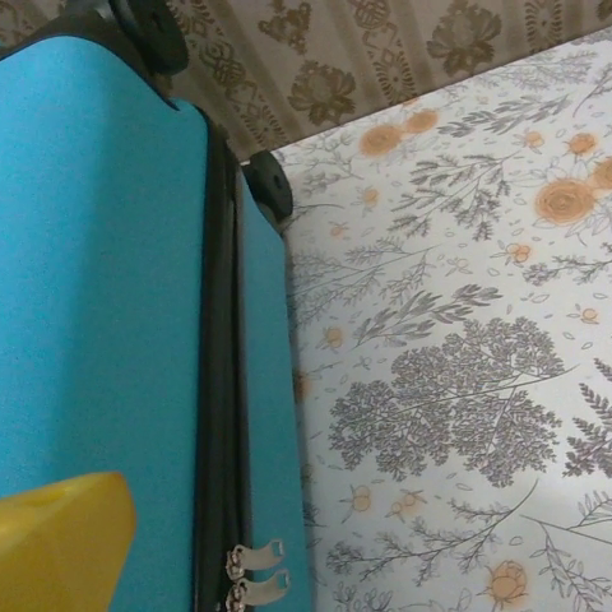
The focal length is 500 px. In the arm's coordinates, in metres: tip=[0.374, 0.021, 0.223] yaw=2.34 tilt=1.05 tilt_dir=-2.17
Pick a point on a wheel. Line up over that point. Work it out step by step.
Wheel: at (267, 181)
Where the gripper would land: (515, 578)
Offset right in the image ~ -0.145 m
Offset up in the image ~ 0.288 m
Image right, in the arm's axes = (cos(yaw), sin(yaw)) = (cos(2.34), sin(2.34)) = (-0.696, 0.718)
Image up, in the arm's axes = (-sin(yaw), cos(yaw)) = (-0.718, -0.696)
Move = offset right * image right + offset up * image up = -0.145 * (-0.696, 0.718) + 0.288 * (-0.718, -0.696) = (-0.106, -0.305) m
New position = tip + move = (0.374, 0.021) + (-0.106, -0.305) = (0.268, -0.284) m
Distance to move = sqrt((-0.106)**2 + (-0.305)**2) = 0.323 m
Lined up before moving (within 0.02 m)? 0.323 >= 0.02, so no
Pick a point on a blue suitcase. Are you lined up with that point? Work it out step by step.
Blue suitcase: at (125, 337)
Where the gripper would land: (515, 578)
Offset right in the image ~ -0.115 m
Offset up in the image ~ 0.075 m
Image right, in the arm's axes = (cos(yaw), sin(yaw)) = (cos(2.34), sin(2.34)) = (-0.696, 0.718)
Image up, in the arm's axes = (-sin(yaw), cos(yaw)) = (-0.718, -0.696)
Move = offset right * image right + offset up * image up = -0.115 * (-0.696, 0.718) + 0.075 * (-0.718, -0.696) = (0.026, -0.135) m
New position = tip + move = (0.374, 0.021) + (0.026, -0.135) = (0.400, -0.114) m
Distance to move = sqrt(0.026**2 + (-0.135)**2) = 0.137 m
Lined up (within 0.02 m)? 0.137 >= 0.02, so no
